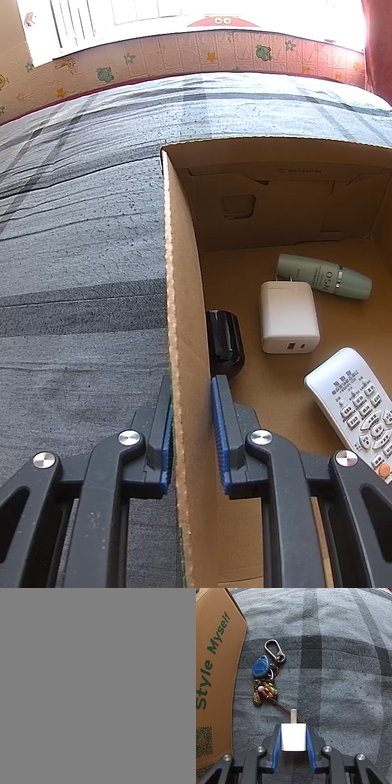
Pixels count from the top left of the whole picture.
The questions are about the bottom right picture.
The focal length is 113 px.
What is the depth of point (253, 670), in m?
0.14
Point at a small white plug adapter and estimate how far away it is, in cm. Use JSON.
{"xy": [294, 739], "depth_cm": 10.9}
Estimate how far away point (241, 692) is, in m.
0.15
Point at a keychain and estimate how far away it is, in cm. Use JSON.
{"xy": [266, 674], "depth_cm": 14.5}
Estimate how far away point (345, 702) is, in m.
0.12
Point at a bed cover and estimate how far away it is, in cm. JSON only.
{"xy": [359, 681], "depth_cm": 12.7}
